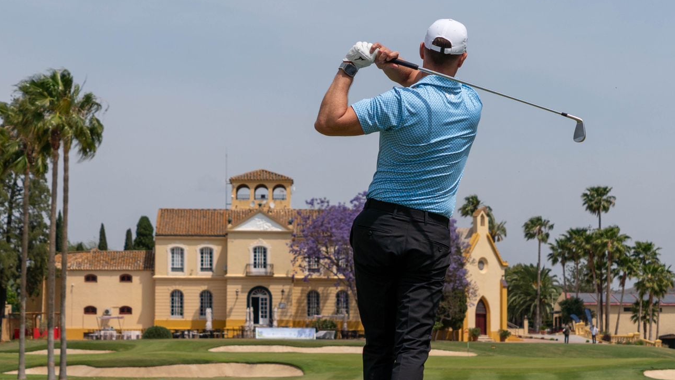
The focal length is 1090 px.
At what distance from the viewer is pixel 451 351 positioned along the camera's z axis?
203ft

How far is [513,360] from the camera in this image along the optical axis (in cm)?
5581

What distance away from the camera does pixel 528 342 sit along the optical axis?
73.5 meters

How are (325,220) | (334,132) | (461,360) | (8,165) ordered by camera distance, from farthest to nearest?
(325,220)
(461,360)
(8,165)
(334,132)

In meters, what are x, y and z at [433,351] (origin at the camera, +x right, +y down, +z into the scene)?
(5.54, 9.29, 62.75)

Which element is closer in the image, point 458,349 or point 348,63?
point 348,63

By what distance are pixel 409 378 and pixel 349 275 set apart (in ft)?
211

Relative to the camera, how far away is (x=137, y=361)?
157 feet

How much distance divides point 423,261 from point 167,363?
4400cm

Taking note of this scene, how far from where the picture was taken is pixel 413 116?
5.89 m

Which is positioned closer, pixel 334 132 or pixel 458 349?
pixel 334 132

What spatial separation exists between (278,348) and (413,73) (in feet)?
185

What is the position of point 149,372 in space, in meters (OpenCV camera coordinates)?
(-8.11, 7.91, 47.27)

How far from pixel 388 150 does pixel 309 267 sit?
72412 mm

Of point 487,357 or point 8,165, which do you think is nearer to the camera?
point 8,165

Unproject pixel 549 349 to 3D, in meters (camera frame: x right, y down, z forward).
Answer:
(13.30, 9.98, 68.20)

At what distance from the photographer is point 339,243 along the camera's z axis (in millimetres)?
68948

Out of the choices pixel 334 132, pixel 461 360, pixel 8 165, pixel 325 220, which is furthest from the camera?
pixel 325 220

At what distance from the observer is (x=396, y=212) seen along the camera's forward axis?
5878 mm

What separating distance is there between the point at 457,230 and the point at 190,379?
39.2 meters

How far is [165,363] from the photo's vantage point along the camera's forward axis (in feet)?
159

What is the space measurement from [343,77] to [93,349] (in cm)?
5614

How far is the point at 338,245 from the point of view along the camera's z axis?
69.2m
